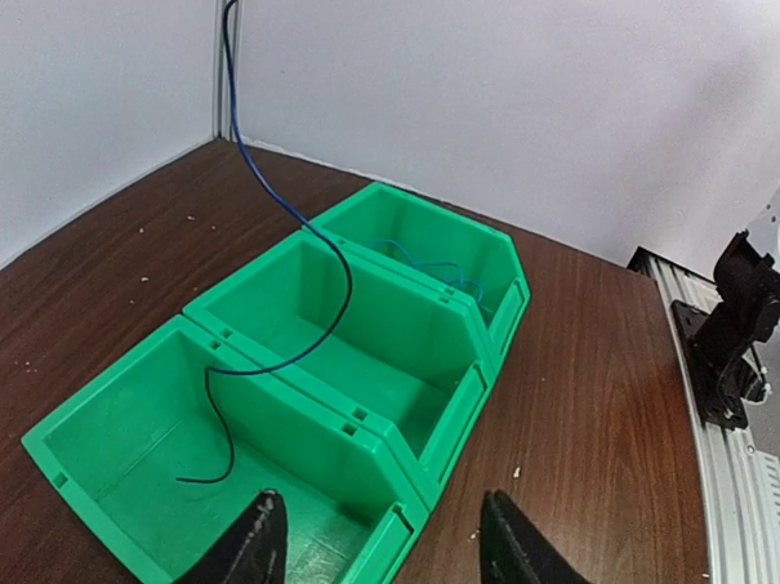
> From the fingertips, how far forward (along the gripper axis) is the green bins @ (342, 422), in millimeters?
95 mm
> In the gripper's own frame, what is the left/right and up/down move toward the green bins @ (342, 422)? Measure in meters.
0.020 m left and 0.057 m down
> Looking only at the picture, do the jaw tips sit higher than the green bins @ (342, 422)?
no
